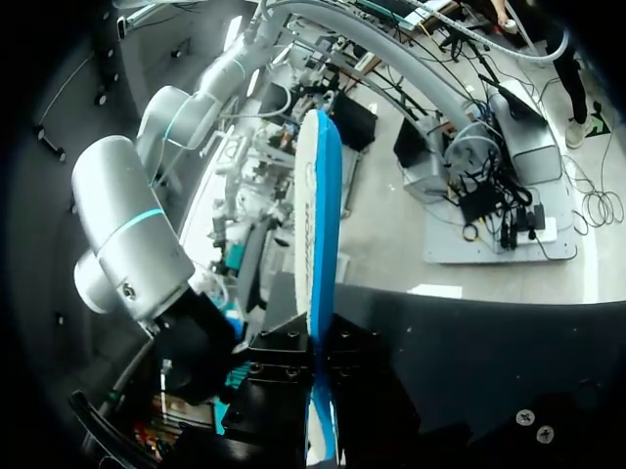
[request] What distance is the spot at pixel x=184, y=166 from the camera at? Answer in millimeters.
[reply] 4207 millimeters
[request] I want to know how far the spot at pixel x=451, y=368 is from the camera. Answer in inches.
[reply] 5.9 inches
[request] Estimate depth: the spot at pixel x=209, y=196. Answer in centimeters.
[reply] 446.2 centimeters
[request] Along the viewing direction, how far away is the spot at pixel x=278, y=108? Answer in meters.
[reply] 1.856 meters
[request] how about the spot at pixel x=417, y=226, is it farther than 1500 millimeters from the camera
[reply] No
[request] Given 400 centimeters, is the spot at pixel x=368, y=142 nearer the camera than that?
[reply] Yes
